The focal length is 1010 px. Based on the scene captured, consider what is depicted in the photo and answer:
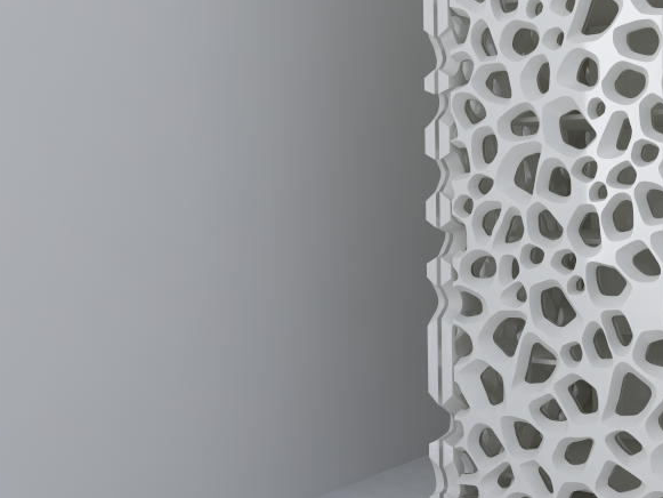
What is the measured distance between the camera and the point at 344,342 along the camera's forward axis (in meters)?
5.37

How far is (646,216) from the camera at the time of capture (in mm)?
3560

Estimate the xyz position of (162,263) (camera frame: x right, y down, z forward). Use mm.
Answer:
(-723, 59, 4421)

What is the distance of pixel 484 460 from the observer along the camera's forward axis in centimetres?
407

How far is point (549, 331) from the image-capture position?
383cm

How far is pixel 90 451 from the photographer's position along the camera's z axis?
4.17 metres

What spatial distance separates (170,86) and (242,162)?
0.54 m

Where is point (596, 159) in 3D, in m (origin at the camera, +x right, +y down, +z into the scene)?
(0.97, -0.33, 3.65)

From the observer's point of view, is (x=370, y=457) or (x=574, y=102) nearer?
(x=574, y=102)

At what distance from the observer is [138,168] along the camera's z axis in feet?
14.1

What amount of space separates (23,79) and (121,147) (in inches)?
20.1

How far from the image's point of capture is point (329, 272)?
526 centimetres

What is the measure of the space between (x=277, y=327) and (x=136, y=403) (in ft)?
2.91

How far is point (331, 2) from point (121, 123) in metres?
1.51

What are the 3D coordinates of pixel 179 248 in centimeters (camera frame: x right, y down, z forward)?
(-66, 0, 449)

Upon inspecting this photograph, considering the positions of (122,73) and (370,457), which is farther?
(370,457)

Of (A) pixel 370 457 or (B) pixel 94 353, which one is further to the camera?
(A) pixel 370 457

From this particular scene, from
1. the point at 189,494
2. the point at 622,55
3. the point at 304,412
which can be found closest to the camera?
the point at 622,55

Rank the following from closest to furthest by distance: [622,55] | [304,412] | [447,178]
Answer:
[622,55] < [447,178] < [304,412]

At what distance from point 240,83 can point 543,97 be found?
157cm

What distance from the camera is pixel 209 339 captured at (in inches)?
183

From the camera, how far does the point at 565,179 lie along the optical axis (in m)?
4.84

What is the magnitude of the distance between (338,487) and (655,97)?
2798mm
